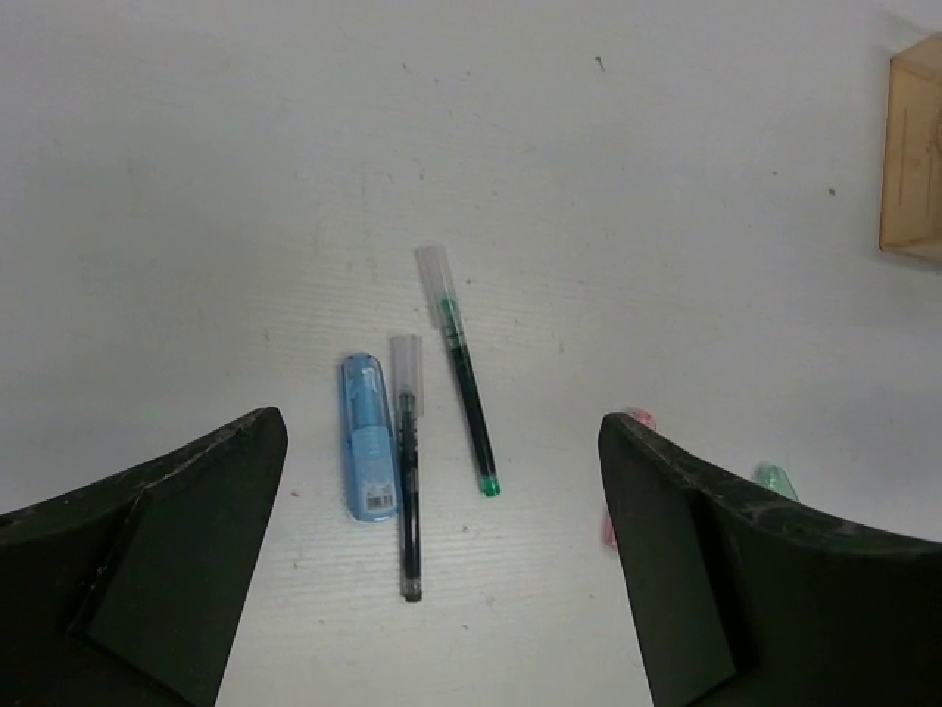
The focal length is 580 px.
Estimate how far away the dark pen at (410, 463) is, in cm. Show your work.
True size: about 14.1 cm
Opposite edges: (405, 336), (417, 601)
Apparent size = sqrt((417 - 405)^2 + (601 - 336)^2) = 265 px
Depth = focal length * true size / apparent size = 580 * 14.1 / 265 = 30.9 cm
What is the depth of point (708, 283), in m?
0.379
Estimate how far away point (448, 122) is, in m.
0.321
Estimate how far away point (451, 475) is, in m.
0.318
